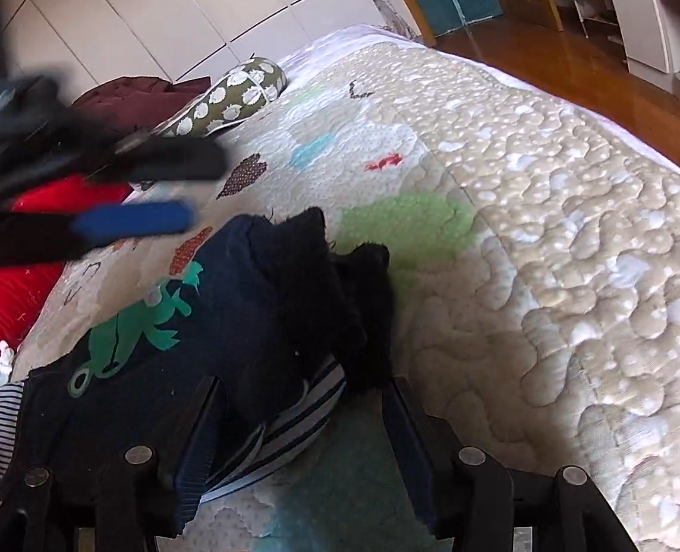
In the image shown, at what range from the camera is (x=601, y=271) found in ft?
0.370

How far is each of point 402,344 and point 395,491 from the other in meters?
0.056

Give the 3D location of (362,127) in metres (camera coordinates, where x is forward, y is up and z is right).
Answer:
(0.282, 0.122, 0.021)

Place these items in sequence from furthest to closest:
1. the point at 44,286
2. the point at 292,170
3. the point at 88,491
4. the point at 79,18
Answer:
the point at 79,18 → the point at 44,286 → the point at 292,170 → the point at 88,491

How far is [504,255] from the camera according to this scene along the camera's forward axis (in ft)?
0.468

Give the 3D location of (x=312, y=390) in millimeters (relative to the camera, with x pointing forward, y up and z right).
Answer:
(119, -39, -9)

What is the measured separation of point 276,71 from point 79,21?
2025mm

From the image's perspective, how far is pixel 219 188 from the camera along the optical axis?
0.397 m

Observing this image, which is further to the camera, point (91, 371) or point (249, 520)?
point (91, 371)

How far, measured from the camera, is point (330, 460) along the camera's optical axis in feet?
0.390

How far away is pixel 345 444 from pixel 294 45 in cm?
214.7

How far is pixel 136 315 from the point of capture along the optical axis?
9.00 inches

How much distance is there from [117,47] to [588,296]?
2495 mm

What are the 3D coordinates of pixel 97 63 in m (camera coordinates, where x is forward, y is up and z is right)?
(1.636, 1.380, -1.484)

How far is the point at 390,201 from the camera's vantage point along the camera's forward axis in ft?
0.671

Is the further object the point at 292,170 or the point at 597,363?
the point at 292,170

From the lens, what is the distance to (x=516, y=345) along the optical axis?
114mm

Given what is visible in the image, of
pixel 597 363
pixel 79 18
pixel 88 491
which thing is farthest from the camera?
pixel 79 18

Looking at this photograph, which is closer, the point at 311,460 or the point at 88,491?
the point at 88,491

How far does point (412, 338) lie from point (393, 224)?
0.073 m

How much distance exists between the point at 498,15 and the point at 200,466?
3482 millimetres

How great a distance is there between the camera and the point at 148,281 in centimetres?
32.1

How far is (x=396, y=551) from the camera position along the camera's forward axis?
3.39 inches
